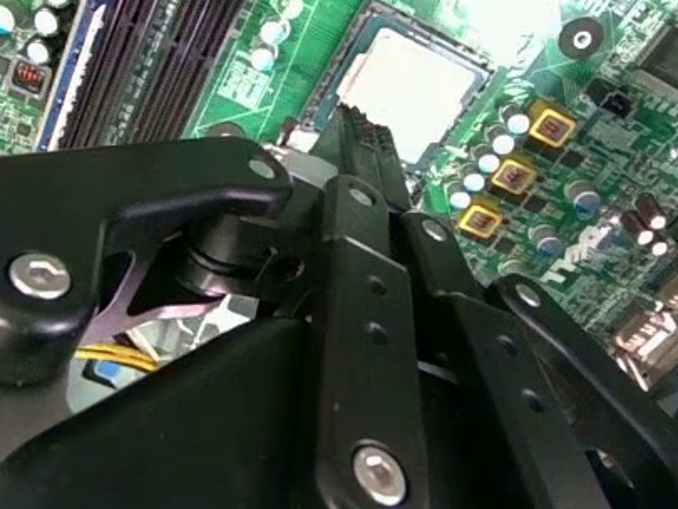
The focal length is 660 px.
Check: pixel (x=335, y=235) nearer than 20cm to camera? Yep.
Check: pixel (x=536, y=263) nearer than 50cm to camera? Yep.
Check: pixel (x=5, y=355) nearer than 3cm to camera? Nope.
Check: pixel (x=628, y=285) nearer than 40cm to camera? Yep.
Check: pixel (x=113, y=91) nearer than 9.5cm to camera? Nope.
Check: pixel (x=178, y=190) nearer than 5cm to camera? Nope.
